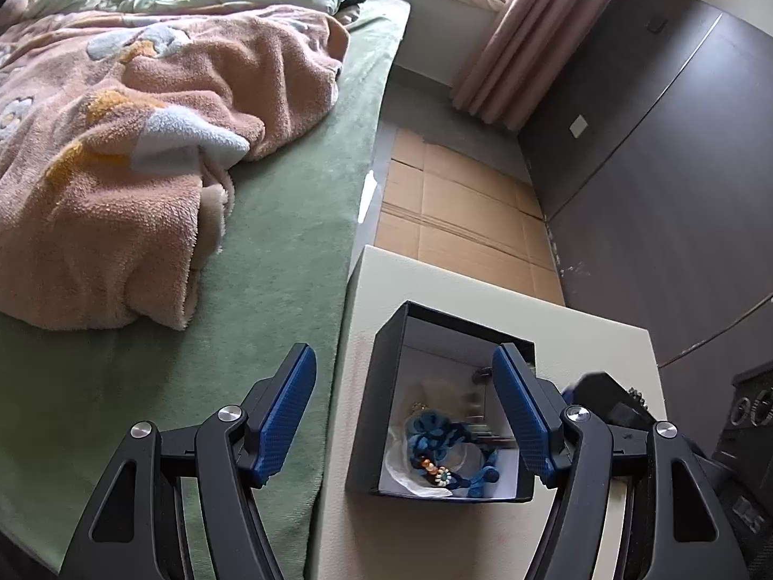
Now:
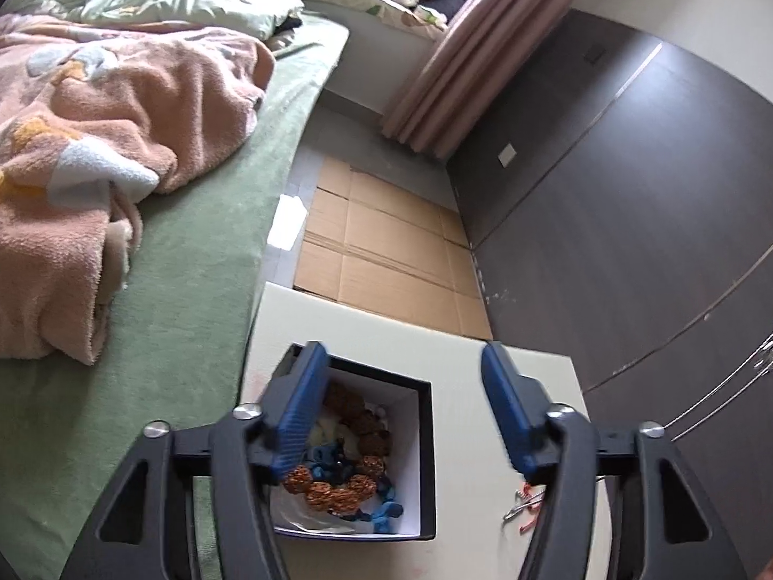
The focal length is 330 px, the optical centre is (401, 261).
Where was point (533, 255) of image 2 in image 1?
[607, 229]
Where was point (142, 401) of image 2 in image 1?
[237, 365]
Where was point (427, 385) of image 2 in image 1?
[531, 345]
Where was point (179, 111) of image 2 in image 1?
[261, 82]
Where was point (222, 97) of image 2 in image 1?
[304, 67]
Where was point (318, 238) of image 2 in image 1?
[396, 209]
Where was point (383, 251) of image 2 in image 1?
[460, 222]
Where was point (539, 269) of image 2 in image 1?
[614, 243]
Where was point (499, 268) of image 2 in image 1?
[573, 241]
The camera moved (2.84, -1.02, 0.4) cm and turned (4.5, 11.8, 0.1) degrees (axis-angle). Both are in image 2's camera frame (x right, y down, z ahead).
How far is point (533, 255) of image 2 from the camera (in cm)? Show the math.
Match in image 1: (607, 229)
Lens distortion: too large to triangulate
Depth by eye ~ 105.2 cm
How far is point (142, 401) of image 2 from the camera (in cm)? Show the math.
Match in image 1: (237, 365)
Lens distortion: too large to triangulate
Depth by eye ~ 15.2 cm
